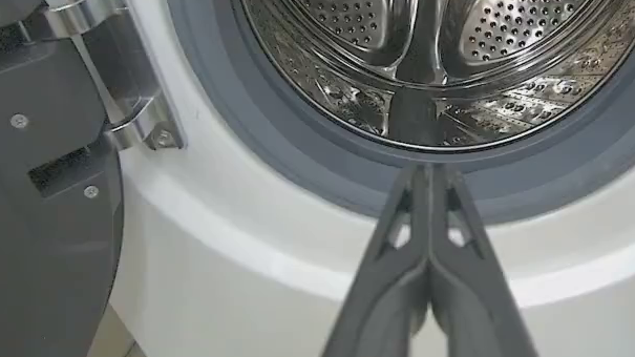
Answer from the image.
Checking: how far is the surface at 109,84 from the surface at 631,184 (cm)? approximately 36 cm
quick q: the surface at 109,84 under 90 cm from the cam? yes
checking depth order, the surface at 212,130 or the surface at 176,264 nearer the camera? the surface at 212,130
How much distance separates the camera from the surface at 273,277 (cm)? approximately 44 cm
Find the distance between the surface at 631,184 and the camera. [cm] approximately 34 cm
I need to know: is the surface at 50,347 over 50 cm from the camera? no
